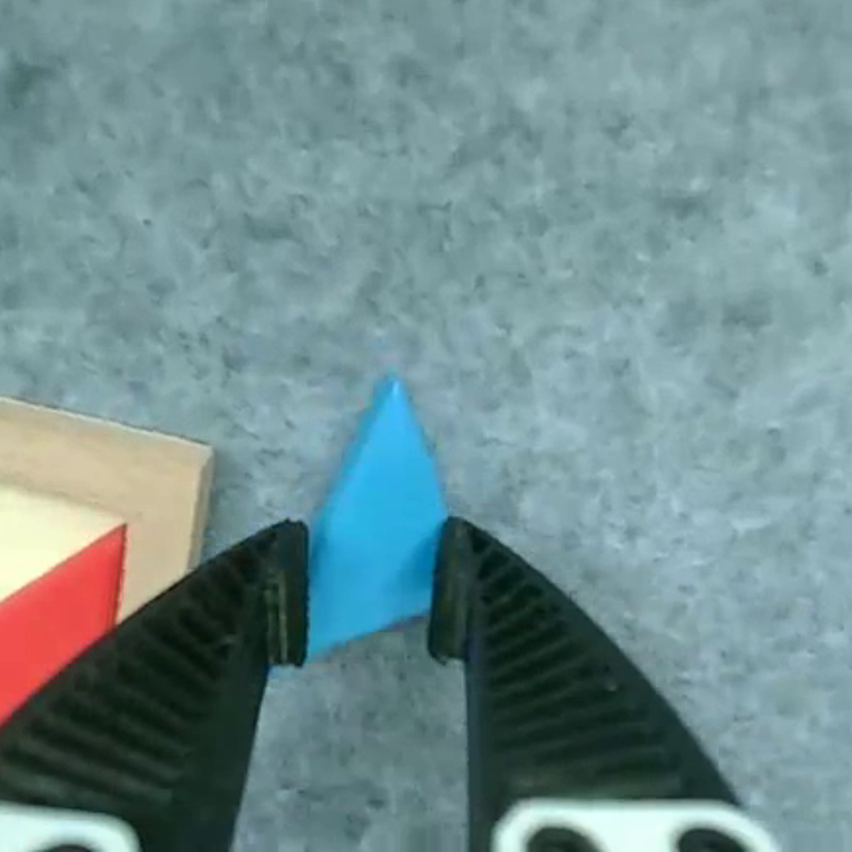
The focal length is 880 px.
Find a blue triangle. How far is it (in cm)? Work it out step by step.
Location: (379, 479)
Endpoints: (357, 637), (403, 384)
Size in the image = sqrt((403 - 357)^2 + (637 - 384)^2) = 257 px
Real size ≈ 3.7 cm
Distance from the camera = focal length * real size / size in the image = 880 * 3.7 / 257 = 12.7 cm
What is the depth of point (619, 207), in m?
0.12
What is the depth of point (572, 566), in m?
0.13
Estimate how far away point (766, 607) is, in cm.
12.7
